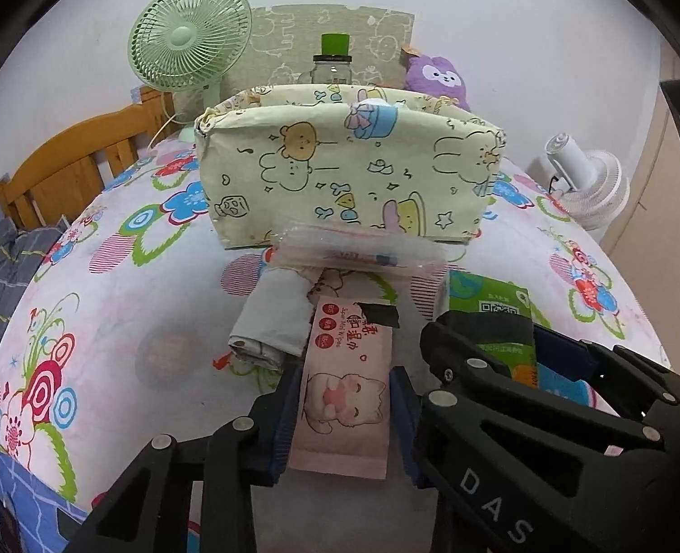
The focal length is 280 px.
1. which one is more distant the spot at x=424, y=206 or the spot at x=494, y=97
the spot at x=494, y=97
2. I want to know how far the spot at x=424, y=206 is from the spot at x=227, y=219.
134 mm
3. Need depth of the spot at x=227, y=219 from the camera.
173 mm
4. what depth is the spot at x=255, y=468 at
57 mm
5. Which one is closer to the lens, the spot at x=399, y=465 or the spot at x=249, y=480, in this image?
the spot at x=249, y=480
